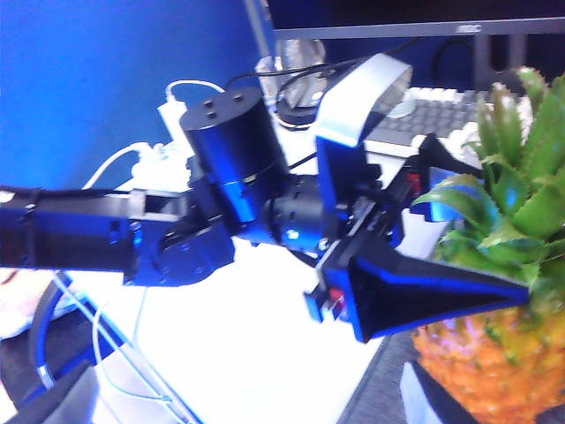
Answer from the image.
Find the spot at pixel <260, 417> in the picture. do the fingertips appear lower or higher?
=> higher
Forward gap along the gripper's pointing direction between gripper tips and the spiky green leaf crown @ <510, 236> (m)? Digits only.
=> 0.108
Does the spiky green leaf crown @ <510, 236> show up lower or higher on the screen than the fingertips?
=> higher
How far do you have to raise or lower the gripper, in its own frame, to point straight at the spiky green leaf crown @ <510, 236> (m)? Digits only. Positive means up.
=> -0.036
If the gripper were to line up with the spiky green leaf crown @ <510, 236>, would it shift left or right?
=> right
